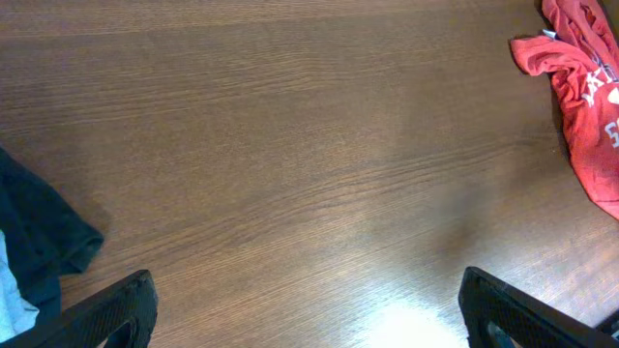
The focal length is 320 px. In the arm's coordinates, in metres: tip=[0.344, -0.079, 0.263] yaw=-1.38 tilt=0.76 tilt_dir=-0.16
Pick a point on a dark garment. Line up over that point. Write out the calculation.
Dark garment: pixel (54, 242)
Going straight down, the gripper lands at: (232, 261)
Offset right in the image ≈ -0.159 m
Offset up in the image ≈ 0.016 m
Image right, in the arm's axes = (cos(yaw), sin(yaw)) = (cos(-1.38), sin(-1.38)) = (0.190, -0.982)
Image up, in the arm's axes = (-sin(yaw), cos(yaw)) = (0.982, 0.190)
Move = offset right × image right + offset up × image up = -0.159 × (0.190, -0.982) + 0.016 × (0.982, 0.190) = (-0.014, 0.159) m
Goal = tip + move = (0.344, -0.079) + (-0.014, 0.159) = (0.330, 0.080) m
Distance to move = √((-0.014)² + 0.159²) = 0.160 m
Already lined up (within 0.02 m)? 0.160 ≥ 0.02, so no
